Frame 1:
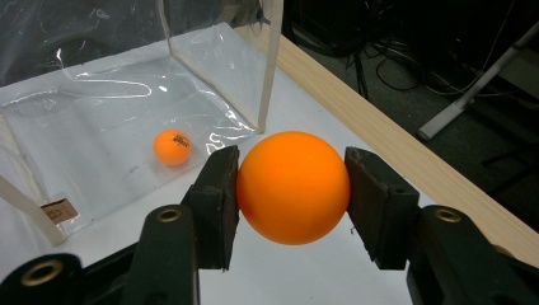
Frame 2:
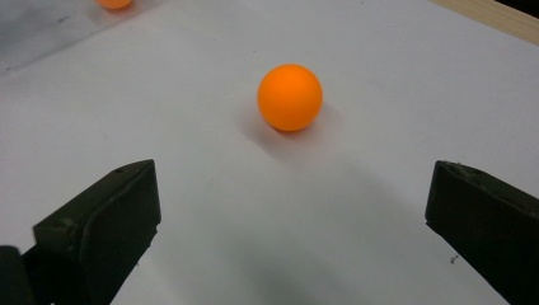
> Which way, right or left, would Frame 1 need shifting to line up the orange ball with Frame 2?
right
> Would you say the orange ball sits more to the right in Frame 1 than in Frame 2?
no
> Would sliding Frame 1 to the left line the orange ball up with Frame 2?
no
